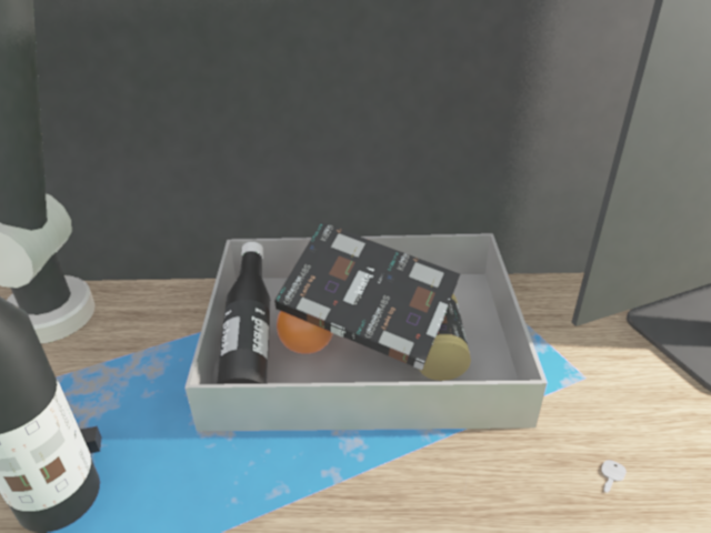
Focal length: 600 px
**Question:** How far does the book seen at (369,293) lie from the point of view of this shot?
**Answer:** approx. 745 millimeters

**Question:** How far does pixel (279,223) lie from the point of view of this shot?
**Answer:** approx. 1191 millimeters

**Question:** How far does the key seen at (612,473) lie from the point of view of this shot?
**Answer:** approx. 660 millimeters

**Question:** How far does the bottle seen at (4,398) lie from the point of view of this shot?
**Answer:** approx. 500 millimeters

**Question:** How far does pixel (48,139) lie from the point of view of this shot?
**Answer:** approx. 1079 millimeters

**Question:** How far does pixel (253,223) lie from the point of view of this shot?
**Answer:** approx. 1190 millimeters

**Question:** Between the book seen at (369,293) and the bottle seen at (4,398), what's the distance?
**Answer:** approx. 407 millimeters

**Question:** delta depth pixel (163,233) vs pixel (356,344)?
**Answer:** approx. 379 millimeters

